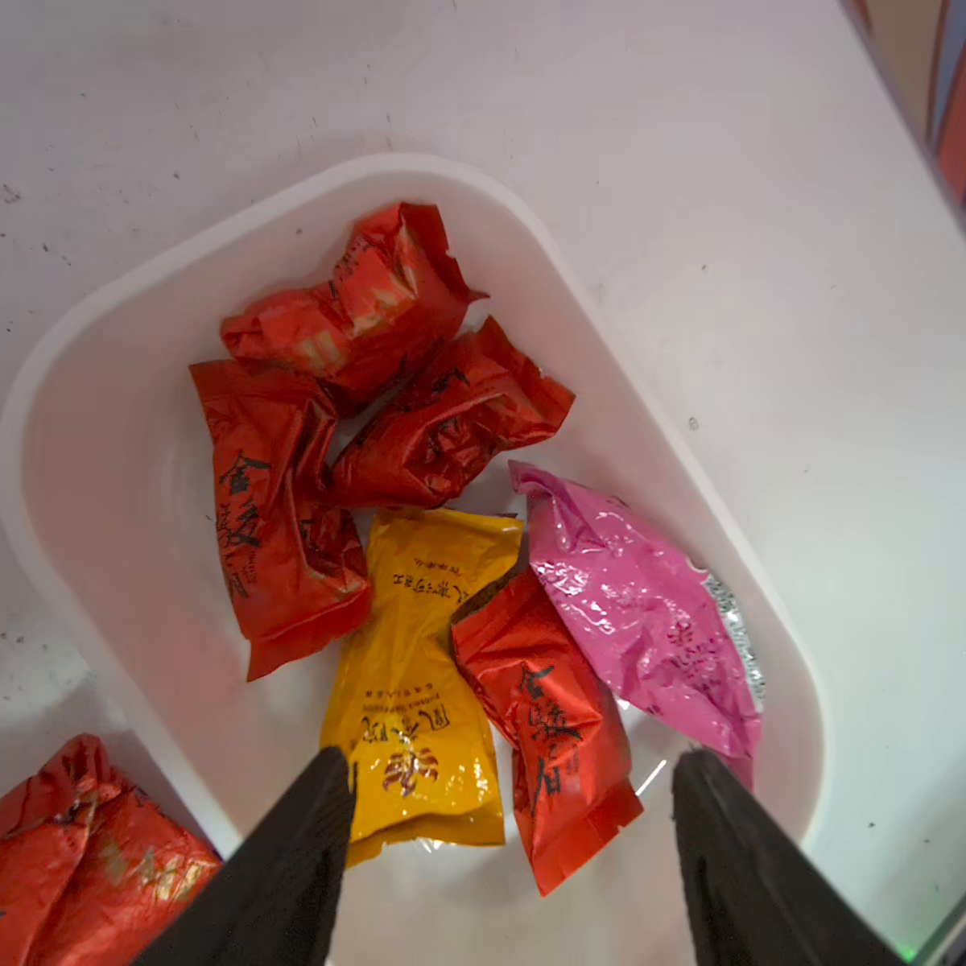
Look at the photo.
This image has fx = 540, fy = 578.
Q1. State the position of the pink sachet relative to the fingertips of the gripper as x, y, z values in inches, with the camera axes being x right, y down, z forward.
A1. (1.9, -0.2, 3.7)

